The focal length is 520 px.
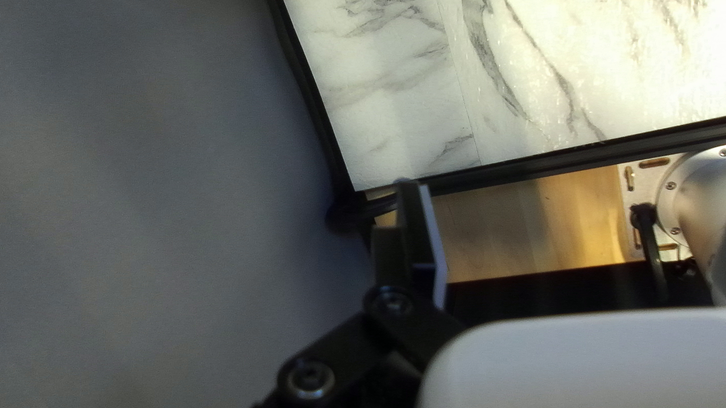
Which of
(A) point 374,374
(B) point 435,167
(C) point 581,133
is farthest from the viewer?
(B) point 435,167

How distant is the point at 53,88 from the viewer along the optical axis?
1.061 ft

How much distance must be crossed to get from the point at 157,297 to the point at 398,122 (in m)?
0.330

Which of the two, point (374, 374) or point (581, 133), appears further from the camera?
point (581, 133)

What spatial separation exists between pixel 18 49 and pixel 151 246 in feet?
0.493

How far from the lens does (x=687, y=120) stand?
20.26 inches

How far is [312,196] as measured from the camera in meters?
0.615

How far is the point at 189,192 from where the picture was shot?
1.380 ft

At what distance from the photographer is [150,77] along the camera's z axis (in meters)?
0.402

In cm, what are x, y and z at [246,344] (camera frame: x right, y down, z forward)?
(-10.2, 12.4, 45.5)

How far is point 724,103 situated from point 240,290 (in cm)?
48.3

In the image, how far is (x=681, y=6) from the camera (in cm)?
47.1

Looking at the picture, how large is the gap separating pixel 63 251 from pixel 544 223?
498 millimetres

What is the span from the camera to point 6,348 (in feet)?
0.891

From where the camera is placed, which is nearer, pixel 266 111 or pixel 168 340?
pixel 168 340

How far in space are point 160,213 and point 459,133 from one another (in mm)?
333

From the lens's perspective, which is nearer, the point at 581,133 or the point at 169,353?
the point at 169,353

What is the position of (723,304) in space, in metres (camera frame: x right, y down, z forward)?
(0.280, 0.078, 0.410)

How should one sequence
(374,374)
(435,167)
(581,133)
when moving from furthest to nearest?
1. (435,167)
2. (581,133)
3. (374,374)

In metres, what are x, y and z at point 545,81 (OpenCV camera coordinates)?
(0.184, -0.124, 0.531)

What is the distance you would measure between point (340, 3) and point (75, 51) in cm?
28.2

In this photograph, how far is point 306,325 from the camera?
55.2 cm

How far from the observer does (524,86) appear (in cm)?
53.8
